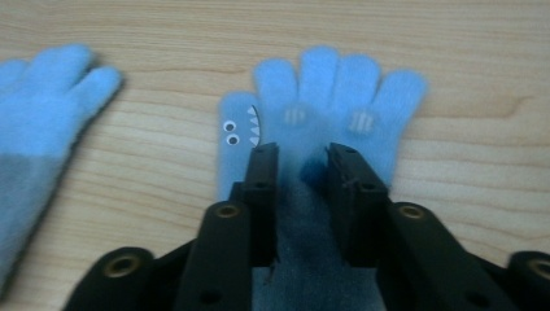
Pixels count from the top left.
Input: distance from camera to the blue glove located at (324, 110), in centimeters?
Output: Estimated at 13.0 cm.
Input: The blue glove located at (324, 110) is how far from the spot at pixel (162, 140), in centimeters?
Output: roughly 7.7 cm
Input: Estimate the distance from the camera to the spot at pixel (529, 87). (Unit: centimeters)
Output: 13.3 cm, roughly.
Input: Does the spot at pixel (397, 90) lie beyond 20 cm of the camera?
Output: No
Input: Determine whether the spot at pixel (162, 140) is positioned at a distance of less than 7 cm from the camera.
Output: No
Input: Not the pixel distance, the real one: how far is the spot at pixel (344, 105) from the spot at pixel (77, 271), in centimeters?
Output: About 13.1 cm.
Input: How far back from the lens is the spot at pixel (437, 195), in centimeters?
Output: 11.5 cm from the camera.
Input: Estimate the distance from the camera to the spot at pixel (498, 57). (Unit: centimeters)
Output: The depth is 14.1 cm.
